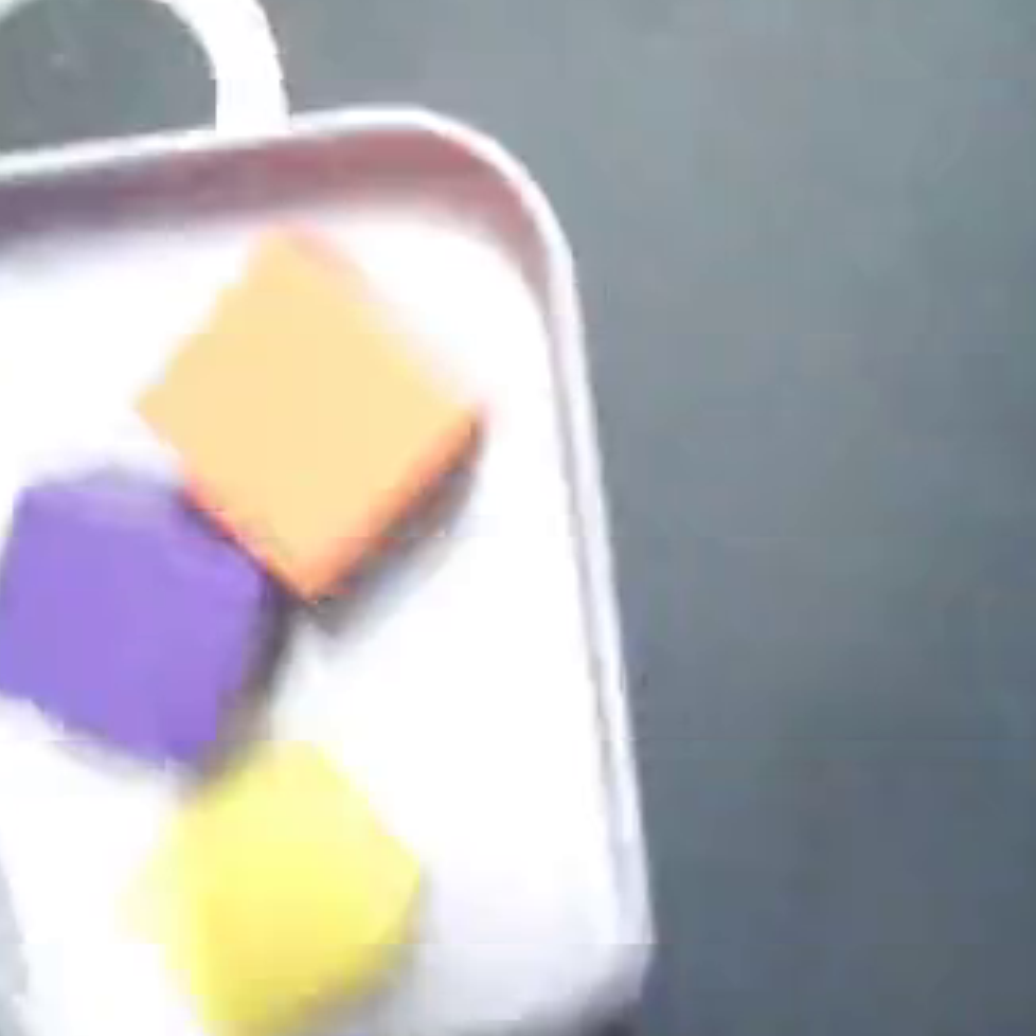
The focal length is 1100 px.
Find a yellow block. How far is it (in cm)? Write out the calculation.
Position in the image: (278, 878)
Edges: (198, 795), (349, 996)
Span in pixels = sqrt((349 - 198)**2 + (996 - 795)**2) = 251 px
Real span ~ 3.2 cm
Distance from the camera = focal length * real span / span in pixels = 1100 * 3.2 / 251 = 14.0 cm
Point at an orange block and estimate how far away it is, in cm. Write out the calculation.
Position in the image: (306, 417)
Edges: (208, 322), (406, 510)
Span in pixels = sqrt((406 - 208)**2 + (510 - 322)**2) = 273 px
Real span ~ 2.8 cm
Distance from the camera = focal length * real span / span in pixels = 1100 * 2.8 / 273 = 11.3 cm
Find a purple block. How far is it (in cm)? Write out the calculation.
Position in the image: (131, 614)
Edges: (1, 556), (255, 665)
Span in pixels = sqrt((255 - 1)**2 + (665 - 556)**2) = 276 px
Real span ~ 2.9 cm
Distance from the camera = focal length * real span / span in pixels = 1100 * 2.9 / 276 = 11.6 cm
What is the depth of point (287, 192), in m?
0.13
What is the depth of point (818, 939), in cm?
15.1
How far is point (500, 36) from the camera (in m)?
0.12
